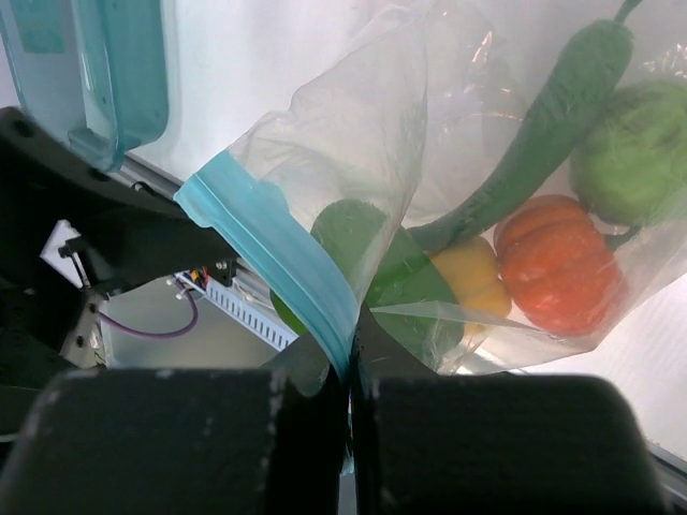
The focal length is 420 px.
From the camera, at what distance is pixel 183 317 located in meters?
0.66

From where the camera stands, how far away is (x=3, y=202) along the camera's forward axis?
178 millimetres

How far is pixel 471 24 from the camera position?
0.29m

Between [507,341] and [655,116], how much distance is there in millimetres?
175

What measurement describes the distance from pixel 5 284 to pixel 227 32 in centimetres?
34.6

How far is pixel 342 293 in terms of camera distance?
0.336 ft

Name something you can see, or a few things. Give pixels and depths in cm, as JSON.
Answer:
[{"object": "orange fruit", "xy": [558, 263], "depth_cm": 24.6}, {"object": "slim green chili", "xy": [537, 138], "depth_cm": 27.9}]

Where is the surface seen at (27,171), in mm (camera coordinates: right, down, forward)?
(-144, -40, 187)

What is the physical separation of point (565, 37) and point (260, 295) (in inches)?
15.79

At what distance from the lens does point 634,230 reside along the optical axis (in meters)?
0.25

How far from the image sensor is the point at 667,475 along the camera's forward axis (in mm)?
311

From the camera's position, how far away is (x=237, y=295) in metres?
0.55

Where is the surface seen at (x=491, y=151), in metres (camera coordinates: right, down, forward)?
(0.105, -0.080, 0.307)

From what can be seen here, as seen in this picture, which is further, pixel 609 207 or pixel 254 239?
pixel 609 207

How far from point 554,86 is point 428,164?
0.10 metres

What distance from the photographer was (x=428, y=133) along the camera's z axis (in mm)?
326

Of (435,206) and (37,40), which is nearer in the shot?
(435,206)
